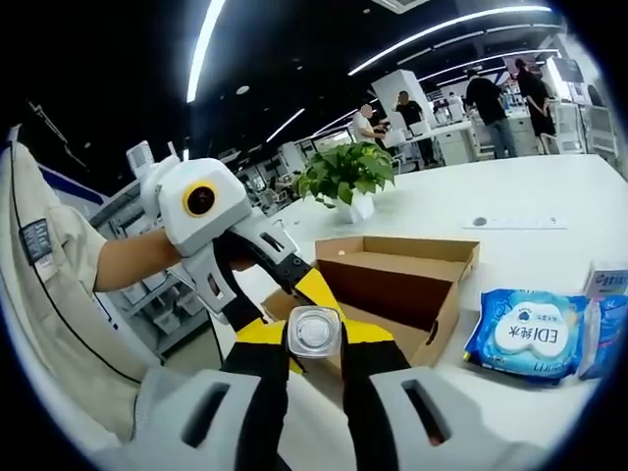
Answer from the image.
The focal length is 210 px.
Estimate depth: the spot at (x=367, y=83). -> 172.7 inches, roughly.
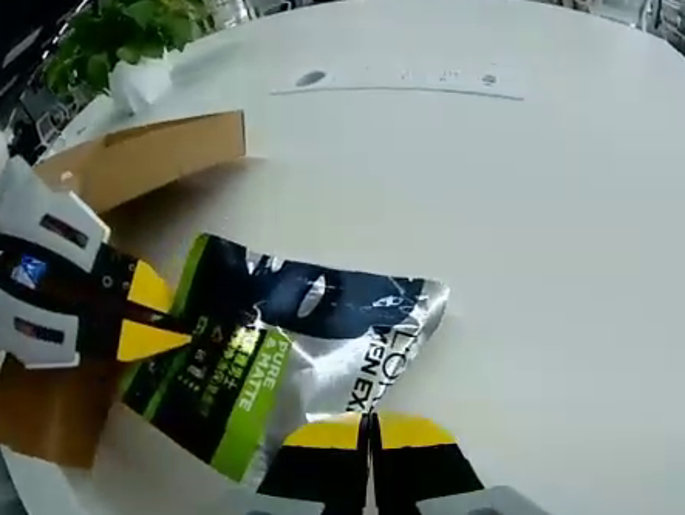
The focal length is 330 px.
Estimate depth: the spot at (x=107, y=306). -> 5.0 inches, roughly.
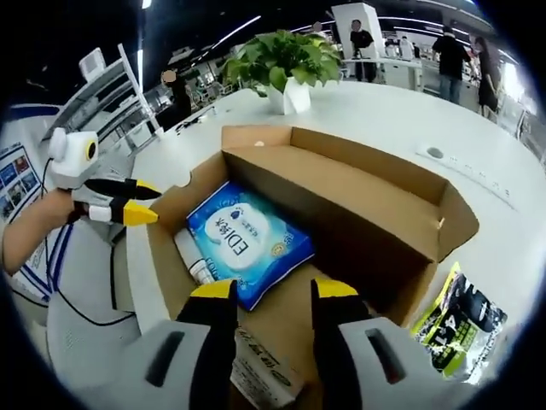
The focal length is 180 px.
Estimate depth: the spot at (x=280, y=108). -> 21.6 inches, roughly.
